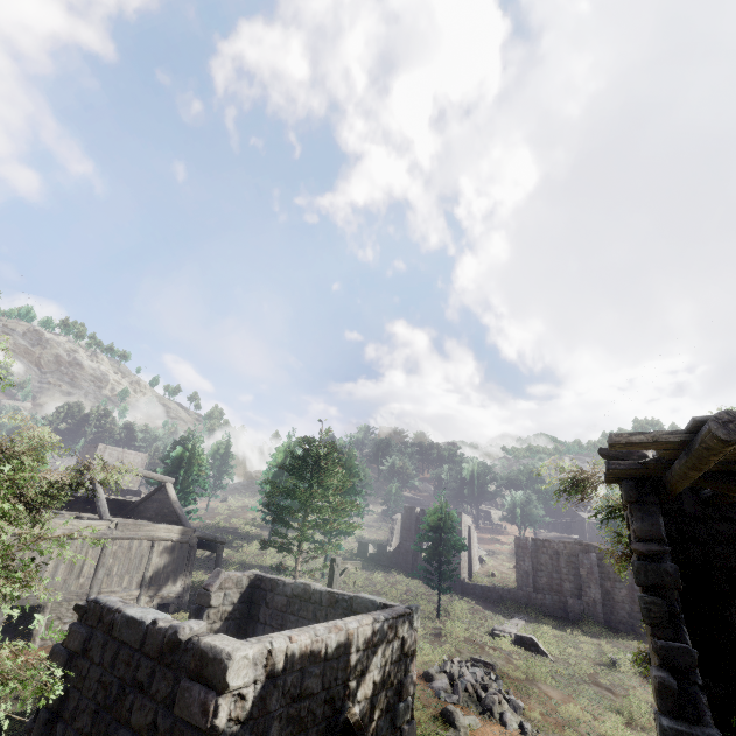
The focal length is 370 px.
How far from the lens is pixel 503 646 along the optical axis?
22002mm

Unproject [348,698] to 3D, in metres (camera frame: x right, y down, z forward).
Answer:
(-0.36, 6.01, 6.79)

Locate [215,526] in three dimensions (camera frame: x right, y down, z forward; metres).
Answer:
(-18.82, 19.67, 46.03)

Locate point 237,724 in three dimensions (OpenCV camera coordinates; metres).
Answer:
(-1.71, 4.69, 4.91)

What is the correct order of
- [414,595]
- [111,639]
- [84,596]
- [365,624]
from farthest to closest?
[414,595] > [84,596] > [365,624] > [111,639]

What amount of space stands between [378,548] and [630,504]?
4114 cm

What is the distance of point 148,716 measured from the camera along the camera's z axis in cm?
520

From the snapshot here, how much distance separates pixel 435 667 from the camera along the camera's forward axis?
18.2m

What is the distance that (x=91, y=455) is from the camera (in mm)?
43972

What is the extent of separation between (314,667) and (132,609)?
3.23 m

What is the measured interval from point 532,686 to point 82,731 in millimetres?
20080

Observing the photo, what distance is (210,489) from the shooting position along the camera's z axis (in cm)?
5948

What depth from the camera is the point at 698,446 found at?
387 centimetres

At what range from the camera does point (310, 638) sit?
6.20 meters

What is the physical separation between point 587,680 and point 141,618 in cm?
2515

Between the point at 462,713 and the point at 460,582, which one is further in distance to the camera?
the point at 460,582

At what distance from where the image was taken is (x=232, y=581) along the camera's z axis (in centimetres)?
1130

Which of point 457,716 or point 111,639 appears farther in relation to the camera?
point 457,716

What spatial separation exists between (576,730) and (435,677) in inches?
229

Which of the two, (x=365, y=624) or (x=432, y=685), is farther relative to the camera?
(x=432, y=685)

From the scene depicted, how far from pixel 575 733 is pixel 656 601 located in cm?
1549

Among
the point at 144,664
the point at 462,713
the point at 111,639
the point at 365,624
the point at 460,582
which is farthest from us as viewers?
the point at 460,582

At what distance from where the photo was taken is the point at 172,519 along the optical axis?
23301 mm
